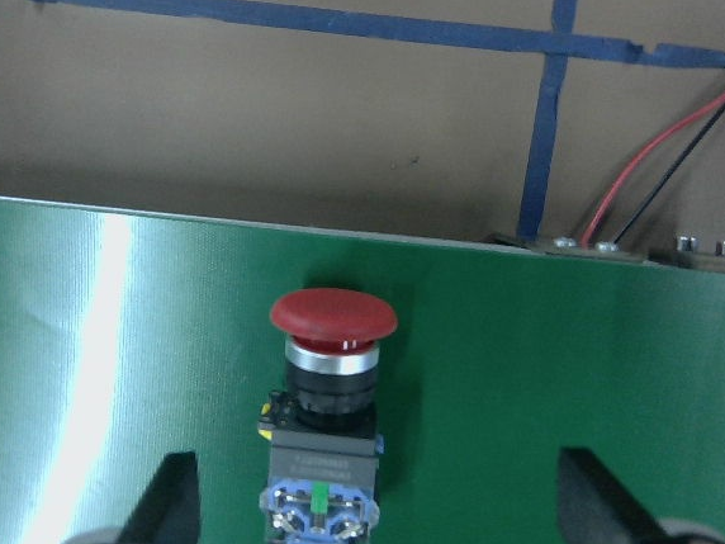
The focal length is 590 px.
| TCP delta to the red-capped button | 1.5cm left, 3.5cm up, 2.7cm forward. |
